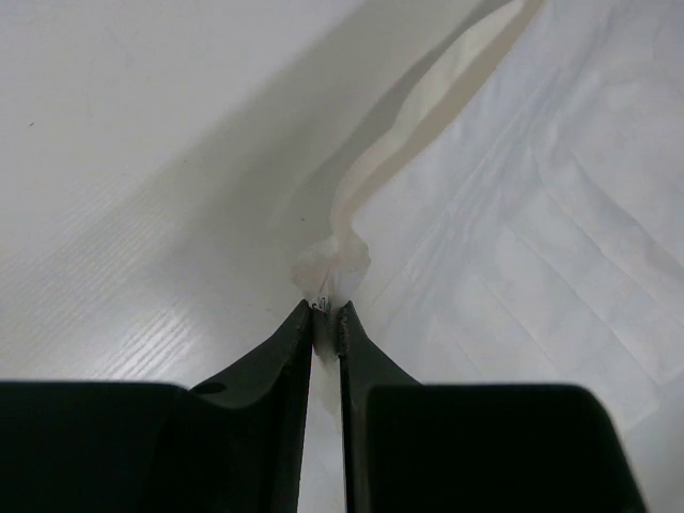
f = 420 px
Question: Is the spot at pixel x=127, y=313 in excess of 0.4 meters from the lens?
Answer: No

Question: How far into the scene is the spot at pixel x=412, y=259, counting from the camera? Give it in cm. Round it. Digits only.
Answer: 29

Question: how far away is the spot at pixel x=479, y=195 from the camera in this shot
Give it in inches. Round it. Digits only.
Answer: 12

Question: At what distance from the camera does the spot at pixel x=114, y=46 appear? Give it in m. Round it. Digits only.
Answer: 0.25

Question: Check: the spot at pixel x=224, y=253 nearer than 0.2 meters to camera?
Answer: No

